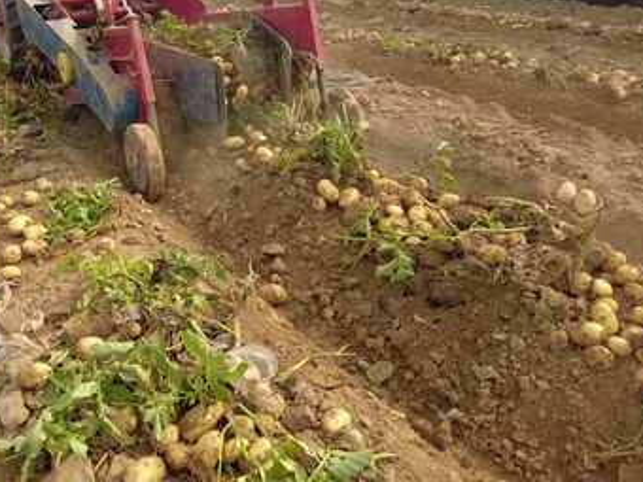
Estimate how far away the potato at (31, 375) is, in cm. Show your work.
Endpoints: (16, 374), (52, 374)
True size: about 12.9 cm
Apparent size = 52 - 16 = 36 px
Focal length: about 730 px
Distance from the camera = focal length * true size / apparent size = 730 * 12.9 / 36 = 261.6 cm
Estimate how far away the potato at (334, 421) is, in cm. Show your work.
Endpoints: (320, 421), (353, 421)
True size: about 11.4 cm
Apparent size = 353 - 320 = 33 px
Distance from the camera = focal length * true size / apparent size = 730 * 11.4 / 33 = 252.2 cm
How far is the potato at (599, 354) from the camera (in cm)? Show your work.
Endpoints: (583, 357), (615, 357)
True size: about 13.1 cm
Apparent size = 615 - 583 = 32 px
Distance from the camera = focal length * true size / apparent size = 730 * 13.1 / 32 = 298.8 cm
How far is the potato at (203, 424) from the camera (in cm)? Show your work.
Endpoints: (180, 434), (225, 404)
True size: about 17.9 cm
Apparent size = sqrt((225 - 180)^2 + (434 - 404)^2) = 54 px
Distance from the camera = focal length * true size / apparent size = 730 * 17.9 / 54 = 242.0 cm
